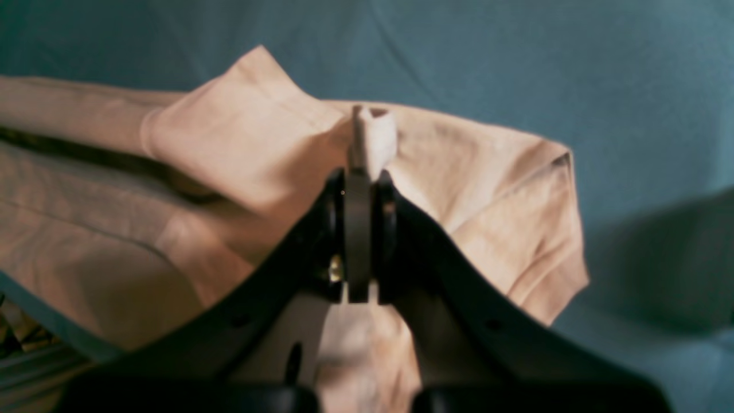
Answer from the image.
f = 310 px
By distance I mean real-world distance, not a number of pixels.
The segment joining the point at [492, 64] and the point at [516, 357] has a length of 18 cm.
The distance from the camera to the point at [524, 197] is 18 cm.
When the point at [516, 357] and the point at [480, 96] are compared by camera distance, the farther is the point at [480, 96].
